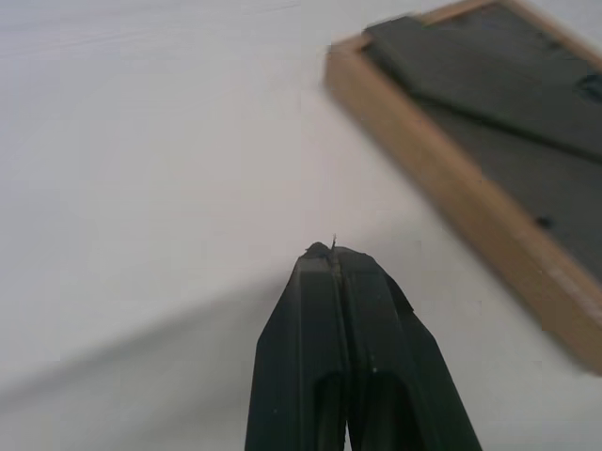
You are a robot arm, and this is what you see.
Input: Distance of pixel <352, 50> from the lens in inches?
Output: 6.2
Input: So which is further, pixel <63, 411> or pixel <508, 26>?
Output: pixel <508, 26>
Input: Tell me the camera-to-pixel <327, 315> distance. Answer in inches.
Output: 2.5
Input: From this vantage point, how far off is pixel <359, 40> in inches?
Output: 6.3
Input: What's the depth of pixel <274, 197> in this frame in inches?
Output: 5.7
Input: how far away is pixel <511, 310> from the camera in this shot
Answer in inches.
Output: 5.1
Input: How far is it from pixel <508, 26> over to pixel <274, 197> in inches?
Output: 5.7
